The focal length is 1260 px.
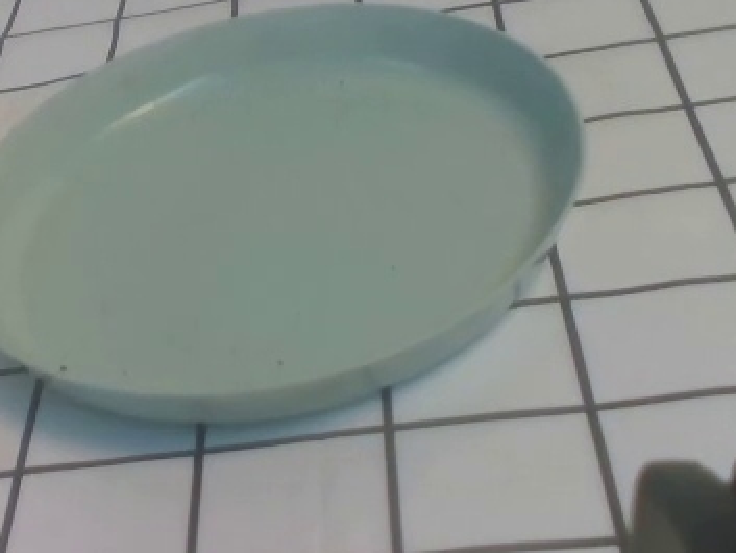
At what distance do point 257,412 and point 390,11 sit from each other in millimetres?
189

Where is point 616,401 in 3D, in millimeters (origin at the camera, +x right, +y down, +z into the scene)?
(62, 32, 327)

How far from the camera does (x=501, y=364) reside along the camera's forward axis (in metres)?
0.343

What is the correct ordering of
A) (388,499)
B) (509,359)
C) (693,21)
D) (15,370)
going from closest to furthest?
(388,499) → (509,359) → (15,370) → (693,21)

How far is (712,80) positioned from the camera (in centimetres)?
43.1

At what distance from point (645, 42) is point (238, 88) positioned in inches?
5.66

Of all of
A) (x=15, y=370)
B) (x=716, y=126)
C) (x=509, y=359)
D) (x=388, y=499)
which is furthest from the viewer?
(x=716, y=126)

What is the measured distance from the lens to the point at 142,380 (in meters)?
0.353

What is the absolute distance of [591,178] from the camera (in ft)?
1.316

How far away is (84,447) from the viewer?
34.1 cm

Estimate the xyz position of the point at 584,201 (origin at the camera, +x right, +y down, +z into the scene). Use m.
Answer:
(0.065, -0.023, 0.394)

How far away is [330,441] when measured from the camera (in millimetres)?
330

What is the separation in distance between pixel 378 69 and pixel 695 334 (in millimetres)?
170

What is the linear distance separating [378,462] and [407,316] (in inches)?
2.04

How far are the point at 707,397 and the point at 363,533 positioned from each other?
92mm

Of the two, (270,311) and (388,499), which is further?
(270,311)

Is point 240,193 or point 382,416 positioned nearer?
point 382,416

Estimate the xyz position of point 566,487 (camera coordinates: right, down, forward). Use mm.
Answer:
(47, 51, 308)

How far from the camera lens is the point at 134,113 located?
460 millimetres

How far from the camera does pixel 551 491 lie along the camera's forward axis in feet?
1.009

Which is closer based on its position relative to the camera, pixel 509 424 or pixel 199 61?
pixel 509 424

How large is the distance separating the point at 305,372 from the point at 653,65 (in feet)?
0.584

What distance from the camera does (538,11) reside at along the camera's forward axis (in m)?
0.483
